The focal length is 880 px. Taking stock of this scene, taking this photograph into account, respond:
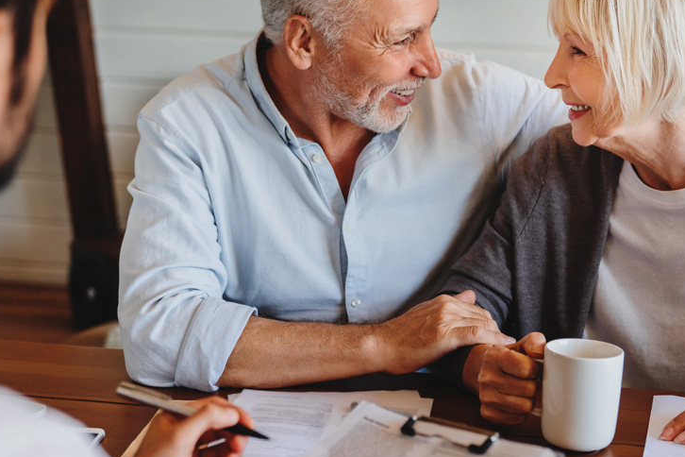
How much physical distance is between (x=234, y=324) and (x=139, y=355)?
0.48 feet

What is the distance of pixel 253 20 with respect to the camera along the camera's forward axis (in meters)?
2.91

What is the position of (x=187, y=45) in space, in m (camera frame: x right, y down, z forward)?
(-0.52, -0.61, 2.99)

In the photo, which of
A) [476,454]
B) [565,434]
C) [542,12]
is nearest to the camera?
[476,454]

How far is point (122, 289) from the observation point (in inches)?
53.2

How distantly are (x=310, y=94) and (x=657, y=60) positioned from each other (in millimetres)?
594

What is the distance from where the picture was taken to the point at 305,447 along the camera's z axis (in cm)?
103

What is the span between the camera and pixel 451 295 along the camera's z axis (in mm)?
1350

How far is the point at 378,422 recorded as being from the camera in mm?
920

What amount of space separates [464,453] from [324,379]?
0.40 m

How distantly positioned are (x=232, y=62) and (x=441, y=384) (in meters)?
0.69

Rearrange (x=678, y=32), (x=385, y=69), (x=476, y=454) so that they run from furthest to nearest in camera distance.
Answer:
(x=385, y=69)
(x=678, y=32)
(x=476, y=454)

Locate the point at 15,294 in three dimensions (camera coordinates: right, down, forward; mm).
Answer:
(-1239, 249, 3462)

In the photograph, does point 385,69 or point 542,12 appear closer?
point 385,69

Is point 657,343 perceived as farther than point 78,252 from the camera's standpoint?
No

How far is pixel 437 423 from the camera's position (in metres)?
0.90

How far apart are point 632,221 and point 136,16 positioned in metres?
2.14

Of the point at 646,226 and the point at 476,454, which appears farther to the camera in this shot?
the point at 646,226

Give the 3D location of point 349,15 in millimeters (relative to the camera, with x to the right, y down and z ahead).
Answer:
(13, -354, 1459)

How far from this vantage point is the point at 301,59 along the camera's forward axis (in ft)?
4.94

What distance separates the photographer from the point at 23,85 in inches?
23.1

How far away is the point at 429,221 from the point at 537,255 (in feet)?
0.71

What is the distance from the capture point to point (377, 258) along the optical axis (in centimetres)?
151
